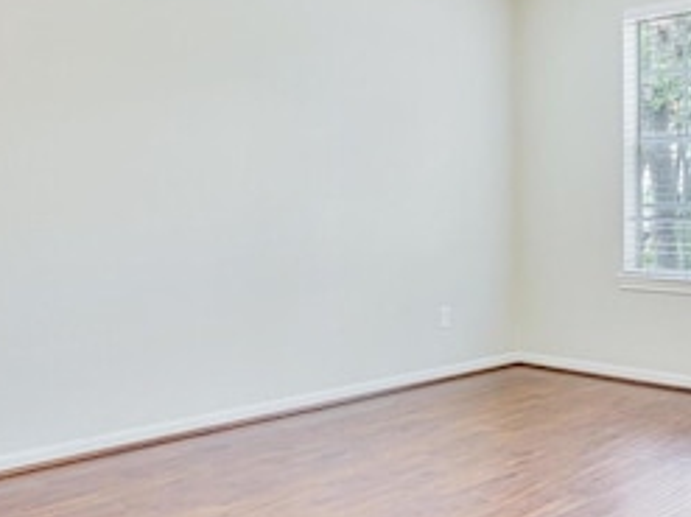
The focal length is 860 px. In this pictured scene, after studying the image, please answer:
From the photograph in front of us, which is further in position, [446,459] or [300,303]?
[300,303]

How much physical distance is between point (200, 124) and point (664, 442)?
2.56 metres

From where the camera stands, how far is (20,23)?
11.8 ft

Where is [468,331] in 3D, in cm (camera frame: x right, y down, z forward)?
(79, 45, 534)

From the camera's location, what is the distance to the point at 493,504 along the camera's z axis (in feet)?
9.88

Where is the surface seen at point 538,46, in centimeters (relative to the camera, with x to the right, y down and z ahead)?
(126, -138, 537)

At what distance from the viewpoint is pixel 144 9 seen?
12.8 feet

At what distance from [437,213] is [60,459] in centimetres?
245

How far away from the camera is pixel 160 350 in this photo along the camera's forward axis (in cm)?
404

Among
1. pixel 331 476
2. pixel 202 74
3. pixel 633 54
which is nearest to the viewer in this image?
pixel 331 476

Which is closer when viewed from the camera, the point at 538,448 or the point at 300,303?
the point at 538,448

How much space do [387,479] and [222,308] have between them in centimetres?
130

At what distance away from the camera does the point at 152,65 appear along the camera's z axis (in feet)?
13.0

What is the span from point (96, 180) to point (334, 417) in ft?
5.28

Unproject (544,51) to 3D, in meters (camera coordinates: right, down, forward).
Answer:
(1.29, -1.34, 5.34)

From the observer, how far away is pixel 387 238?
4.87m

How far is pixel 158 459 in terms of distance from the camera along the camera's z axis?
3.77 m

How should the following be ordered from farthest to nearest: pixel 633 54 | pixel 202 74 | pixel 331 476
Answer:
pixel 633 54 > pixel 202 74 > pixel 331 476

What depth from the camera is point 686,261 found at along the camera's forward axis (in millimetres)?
4734

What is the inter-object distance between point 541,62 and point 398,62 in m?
1.07

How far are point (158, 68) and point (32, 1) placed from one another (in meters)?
0.59

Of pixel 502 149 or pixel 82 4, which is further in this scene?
pixel 502 149

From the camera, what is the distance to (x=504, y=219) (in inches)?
217
